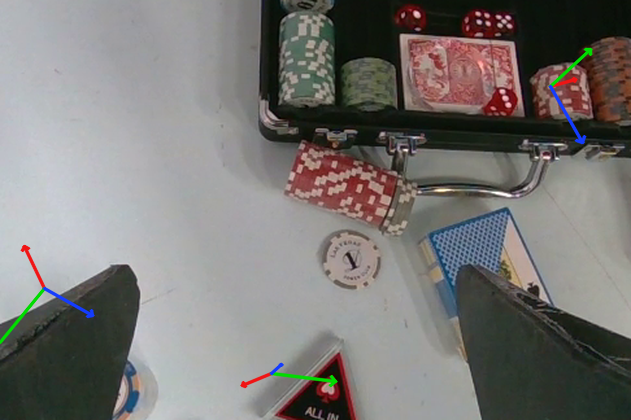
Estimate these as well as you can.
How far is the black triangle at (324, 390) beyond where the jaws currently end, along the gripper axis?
53 millimeters
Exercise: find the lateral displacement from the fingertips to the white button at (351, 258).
38 millimeters right
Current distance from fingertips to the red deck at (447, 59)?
309 millimeters
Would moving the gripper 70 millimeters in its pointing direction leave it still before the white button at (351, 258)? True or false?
True
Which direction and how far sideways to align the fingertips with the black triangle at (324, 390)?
18 millimeters right
